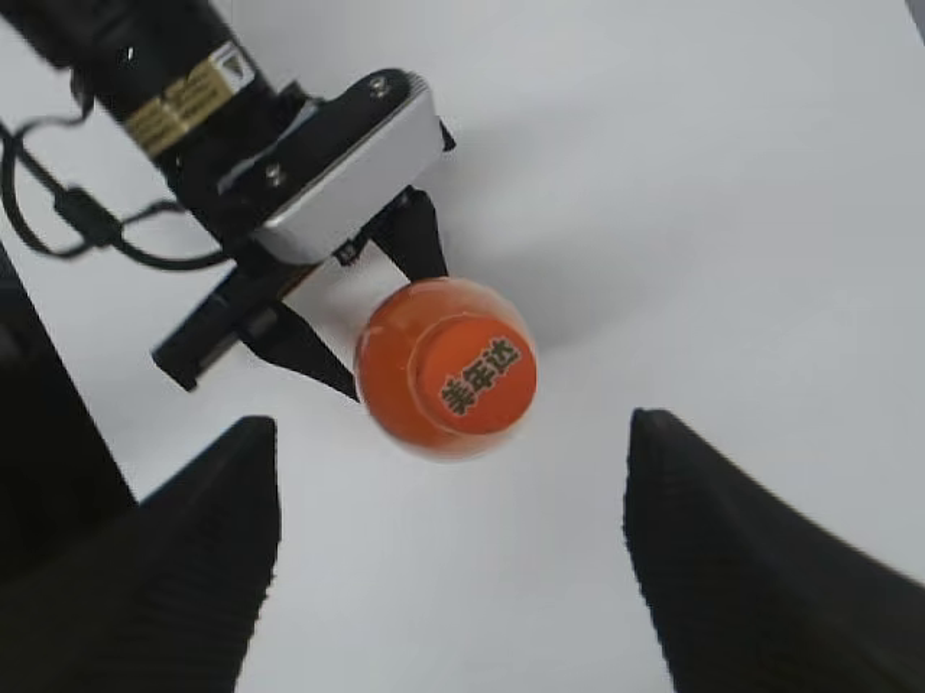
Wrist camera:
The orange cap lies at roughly 17.1 cm from the camera.
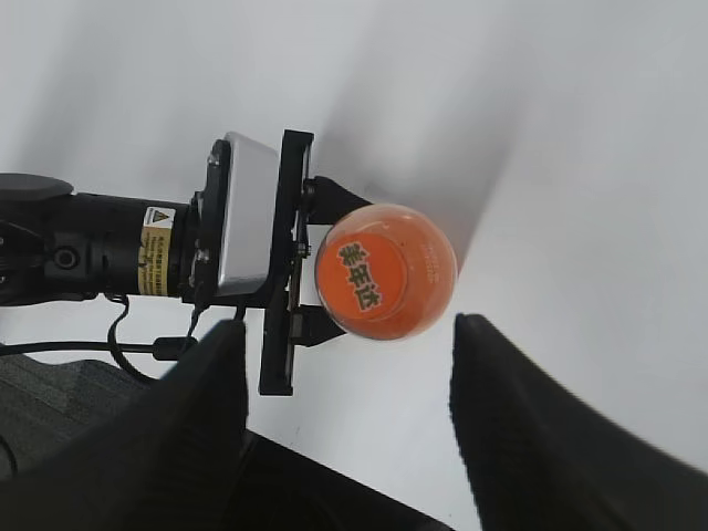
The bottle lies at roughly 17.5 cm from the camera.
